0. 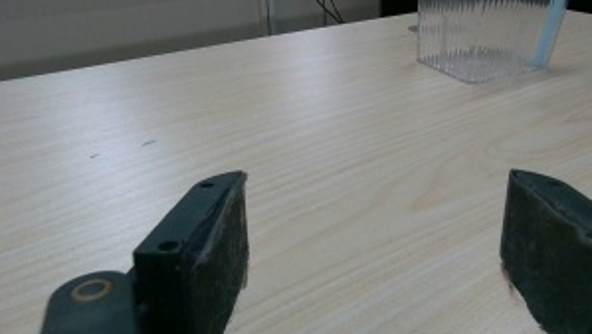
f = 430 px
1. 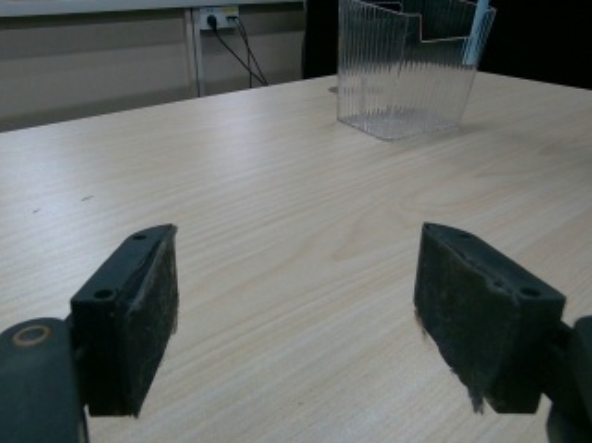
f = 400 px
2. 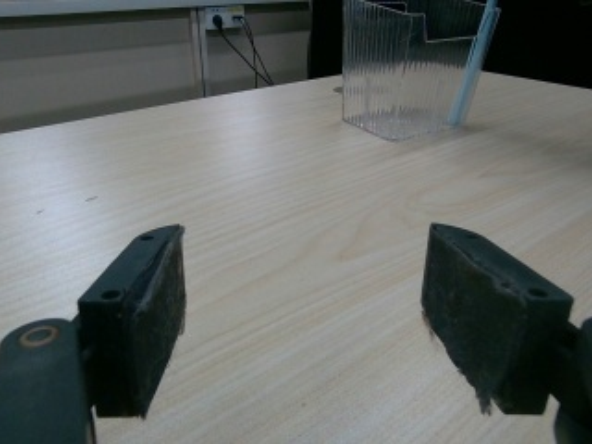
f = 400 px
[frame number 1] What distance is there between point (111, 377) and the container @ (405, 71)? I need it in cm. 33.1 centimeters
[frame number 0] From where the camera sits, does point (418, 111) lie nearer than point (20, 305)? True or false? False
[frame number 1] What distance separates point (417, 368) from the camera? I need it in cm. 15.9 centimeters
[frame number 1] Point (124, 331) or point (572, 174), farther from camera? Point (572, 174)
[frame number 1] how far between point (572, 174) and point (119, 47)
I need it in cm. 144.9 centimeters
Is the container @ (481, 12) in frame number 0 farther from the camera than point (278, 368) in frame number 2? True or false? True
